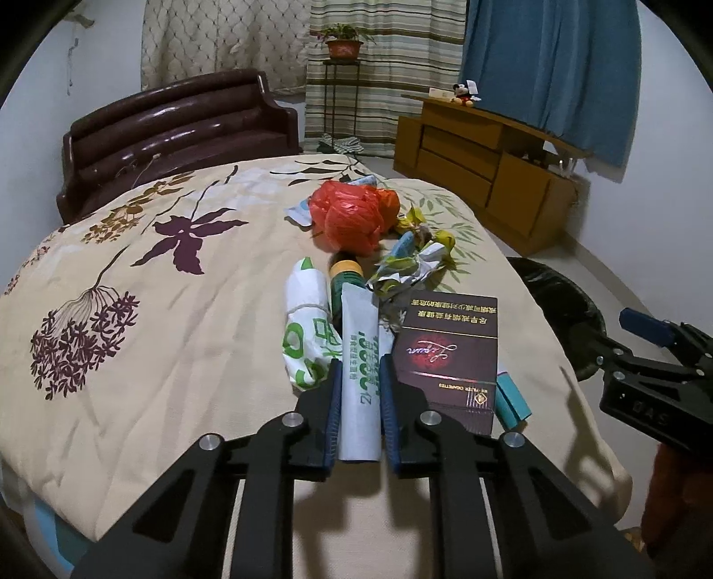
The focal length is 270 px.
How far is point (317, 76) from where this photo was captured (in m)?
1.851

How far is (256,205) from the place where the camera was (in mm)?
286

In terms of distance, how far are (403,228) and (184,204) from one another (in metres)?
0.283

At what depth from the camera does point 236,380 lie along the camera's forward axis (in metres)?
0.138

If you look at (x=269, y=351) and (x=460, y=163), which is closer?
(x=269, y=351)

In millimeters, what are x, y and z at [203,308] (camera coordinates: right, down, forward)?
(-112, 7, 173)

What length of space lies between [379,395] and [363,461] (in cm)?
2.8

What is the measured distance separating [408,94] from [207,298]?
2511 mm

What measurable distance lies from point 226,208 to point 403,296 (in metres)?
0.241

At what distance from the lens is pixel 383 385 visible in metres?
0.101

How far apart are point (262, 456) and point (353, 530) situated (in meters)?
0.069

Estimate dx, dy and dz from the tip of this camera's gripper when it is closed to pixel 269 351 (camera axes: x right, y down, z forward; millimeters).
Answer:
(-54, -4, 24)

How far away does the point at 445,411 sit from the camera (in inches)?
4.29

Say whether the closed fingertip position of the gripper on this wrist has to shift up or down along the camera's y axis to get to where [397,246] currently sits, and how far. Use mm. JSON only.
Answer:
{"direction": "up", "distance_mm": 75}

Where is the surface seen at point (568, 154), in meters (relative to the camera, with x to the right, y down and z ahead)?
(1.255, -0.878, 1.118)

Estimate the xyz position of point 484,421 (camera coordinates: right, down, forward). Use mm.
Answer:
(53, 53, 102)

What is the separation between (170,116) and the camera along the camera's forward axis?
1408 millimetres

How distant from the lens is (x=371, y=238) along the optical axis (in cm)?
20.0

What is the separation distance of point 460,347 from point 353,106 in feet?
8.151

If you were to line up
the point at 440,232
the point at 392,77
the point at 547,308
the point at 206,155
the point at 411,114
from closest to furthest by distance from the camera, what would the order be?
the point at 440,232 < the point at 547,308 < the point at 206,155 < the point at 392,77 < the point at 411,114

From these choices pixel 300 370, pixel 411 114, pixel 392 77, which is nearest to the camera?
pixel 300 370

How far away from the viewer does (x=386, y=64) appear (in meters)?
1.703

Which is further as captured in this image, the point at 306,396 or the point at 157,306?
the point at 157,306

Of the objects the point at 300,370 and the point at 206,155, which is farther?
the point at 206,155

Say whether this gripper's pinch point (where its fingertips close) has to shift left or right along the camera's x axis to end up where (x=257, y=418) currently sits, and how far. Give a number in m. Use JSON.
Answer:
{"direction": "left", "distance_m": 0.053}

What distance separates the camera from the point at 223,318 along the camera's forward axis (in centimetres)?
16.9

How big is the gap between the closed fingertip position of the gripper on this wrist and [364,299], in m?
0.038
